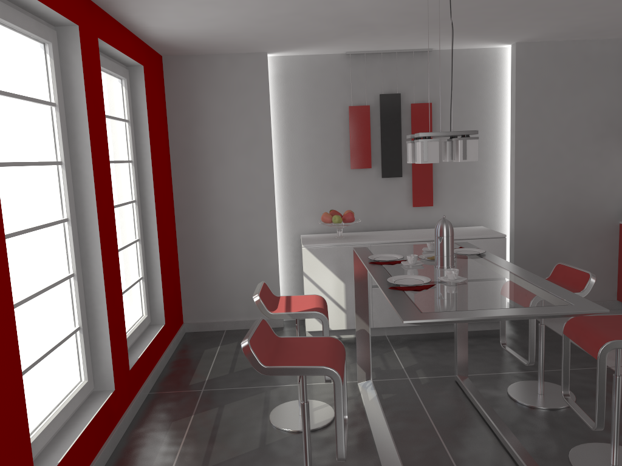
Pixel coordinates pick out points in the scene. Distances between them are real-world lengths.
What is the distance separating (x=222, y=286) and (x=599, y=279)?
3.70 meters

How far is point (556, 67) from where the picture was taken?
502cm

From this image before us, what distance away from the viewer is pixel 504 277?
267 centimetres

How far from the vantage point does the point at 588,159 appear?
16.9 ft

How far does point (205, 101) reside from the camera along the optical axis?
195 inches

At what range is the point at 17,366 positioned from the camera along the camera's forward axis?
2144mm

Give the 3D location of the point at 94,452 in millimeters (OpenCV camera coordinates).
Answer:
(-1157, 1173, 2878)

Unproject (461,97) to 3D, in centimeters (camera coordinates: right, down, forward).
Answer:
(147, -131, 524)

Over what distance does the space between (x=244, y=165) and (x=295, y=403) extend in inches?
92.4

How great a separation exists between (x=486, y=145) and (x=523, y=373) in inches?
92.4

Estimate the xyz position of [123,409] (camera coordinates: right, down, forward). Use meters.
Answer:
(-1.17, 1.11, 3.38)

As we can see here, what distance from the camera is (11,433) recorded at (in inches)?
81.6

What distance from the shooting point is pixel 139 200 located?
4322mm

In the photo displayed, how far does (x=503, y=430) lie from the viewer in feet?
10.1

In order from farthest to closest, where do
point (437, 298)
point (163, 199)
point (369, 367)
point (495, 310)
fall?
point (163, 199) → point (369, 367) → point (437, 298) → point (495, 310)

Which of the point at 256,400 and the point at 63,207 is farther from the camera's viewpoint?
the point at 256,400

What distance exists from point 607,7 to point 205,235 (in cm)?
376

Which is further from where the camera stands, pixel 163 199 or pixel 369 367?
pixel 163 199

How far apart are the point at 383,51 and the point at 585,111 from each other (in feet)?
6.53

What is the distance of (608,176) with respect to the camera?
5184mm

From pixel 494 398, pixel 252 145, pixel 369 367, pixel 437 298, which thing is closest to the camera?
pixel 437 298

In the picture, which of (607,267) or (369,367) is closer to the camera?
(369,367)

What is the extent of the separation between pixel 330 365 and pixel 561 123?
12.9 ft
